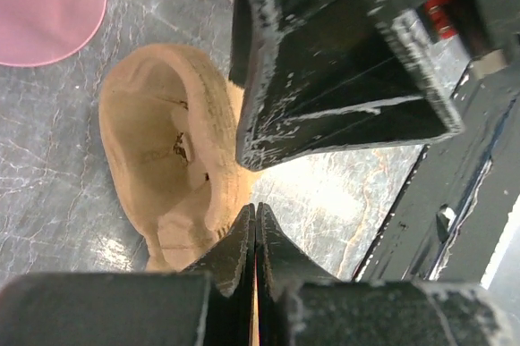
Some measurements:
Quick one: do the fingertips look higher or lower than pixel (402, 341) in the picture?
higher
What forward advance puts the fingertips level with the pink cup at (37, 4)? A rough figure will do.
9 centimeters
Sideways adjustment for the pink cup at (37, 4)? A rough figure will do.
11 centimeters to the left
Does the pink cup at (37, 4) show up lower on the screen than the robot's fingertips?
no
